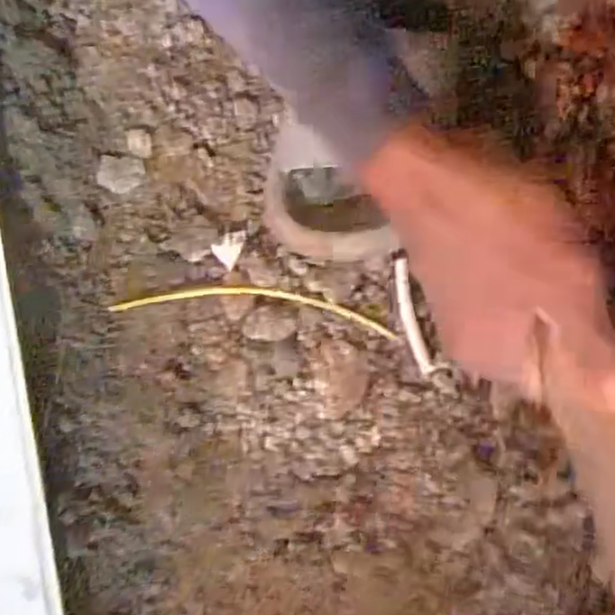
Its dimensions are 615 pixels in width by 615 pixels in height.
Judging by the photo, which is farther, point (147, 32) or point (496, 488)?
point (147, 32)

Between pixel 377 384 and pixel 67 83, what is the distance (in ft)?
1.025

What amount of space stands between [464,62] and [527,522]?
271 millimetres

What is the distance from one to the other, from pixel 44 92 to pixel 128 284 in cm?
15.7

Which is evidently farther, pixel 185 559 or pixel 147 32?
pixel 147 32

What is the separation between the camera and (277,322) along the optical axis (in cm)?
45.5

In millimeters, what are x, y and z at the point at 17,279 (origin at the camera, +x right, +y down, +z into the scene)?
(-183, -17, 431)

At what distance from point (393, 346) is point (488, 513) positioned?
4.43 inches

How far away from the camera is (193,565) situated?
1.377ft

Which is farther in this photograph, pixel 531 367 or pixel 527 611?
pixel 527 611

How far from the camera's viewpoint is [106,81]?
511 mm

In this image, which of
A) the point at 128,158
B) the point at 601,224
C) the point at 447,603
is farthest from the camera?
the point at 128,158

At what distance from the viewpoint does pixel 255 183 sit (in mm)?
495

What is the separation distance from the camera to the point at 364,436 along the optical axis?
0.441 metres

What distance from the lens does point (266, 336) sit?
455 mm

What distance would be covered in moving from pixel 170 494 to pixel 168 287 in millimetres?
136

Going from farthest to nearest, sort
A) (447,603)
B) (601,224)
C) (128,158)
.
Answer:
1. (128,158)
2. (447,603)
3. (601,224)

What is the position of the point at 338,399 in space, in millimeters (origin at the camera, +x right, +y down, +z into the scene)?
(19, 57, 442)

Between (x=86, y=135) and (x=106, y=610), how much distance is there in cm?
31.4

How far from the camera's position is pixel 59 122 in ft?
1.598

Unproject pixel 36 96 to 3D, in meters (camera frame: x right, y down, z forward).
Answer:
(-0.196, -0.153, 0.491)

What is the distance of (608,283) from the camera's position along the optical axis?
29.9 centimetres

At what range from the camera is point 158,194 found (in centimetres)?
49.6
